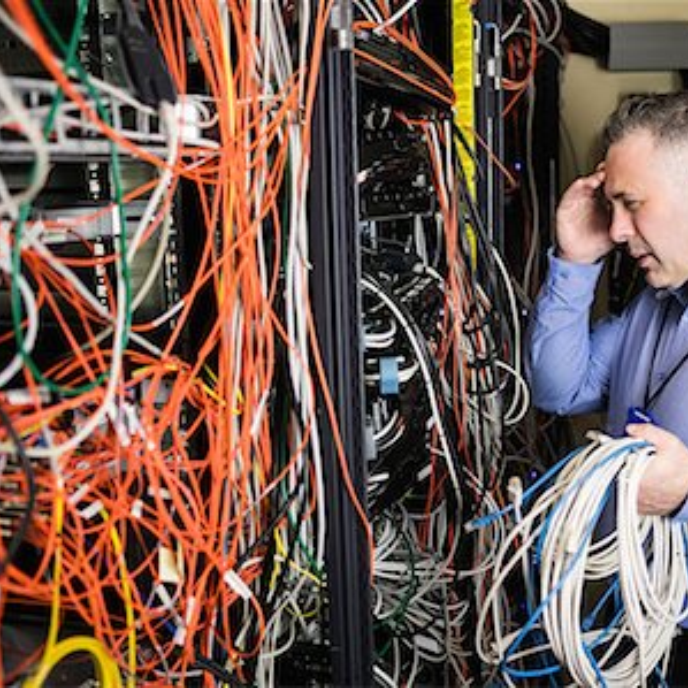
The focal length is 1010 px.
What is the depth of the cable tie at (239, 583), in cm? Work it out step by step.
Endpoints: (225, 571), (250, 600)
True size ≈ 4.6 cm
Apparent size = √((250 - 225)² + (600 - 571)²) = 38 px
Depth = focal length · true size / apparent size = 1010 · 4.6 / 38 = 122.3 cm
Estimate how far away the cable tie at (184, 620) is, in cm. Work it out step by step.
Endpoints: (195, 597), (175, 644)
True size ≈ 5.9 cm
Apparent size = √((195 - 175)² + (644 - 597)²) = 51 px
Depth = focal length · true size / apparent size = 1010 · 5.9 / 51 = 116.8 cm
